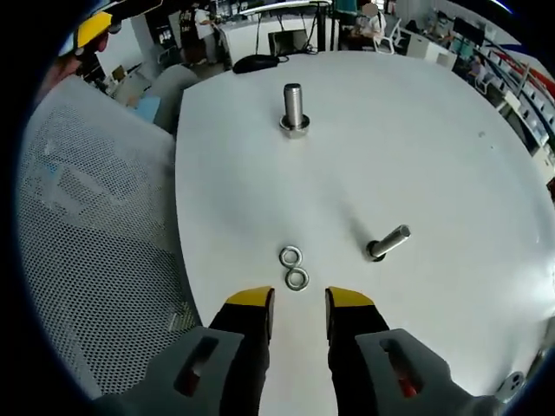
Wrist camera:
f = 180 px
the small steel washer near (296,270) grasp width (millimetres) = 19
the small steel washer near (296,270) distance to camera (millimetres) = 146
